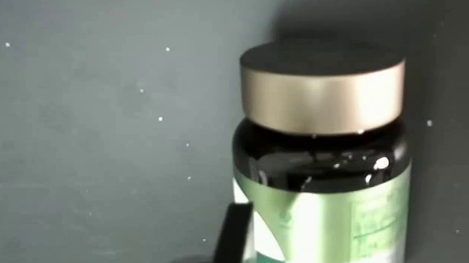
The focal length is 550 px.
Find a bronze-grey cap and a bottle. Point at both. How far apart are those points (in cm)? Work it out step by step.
Bronze-grey cap: pixel (322, 86), depth ≈ 17.2 cm
Bottle: pixel (319, 142), depth ≈ 18.2 cm
Difference across the image ≈ 1.7 cm
Depth difference = 18.2 − 17.2 = 1.0 cm
Distance = √(difference across the image² + depth difference²) = √(1.7² + 1.0²) = 2.0 cm
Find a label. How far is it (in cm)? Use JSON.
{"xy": [326, 237], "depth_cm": 19.1}
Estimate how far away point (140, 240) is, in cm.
26.2
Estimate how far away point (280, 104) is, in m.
0.18
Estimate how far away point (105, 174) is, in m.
0.25
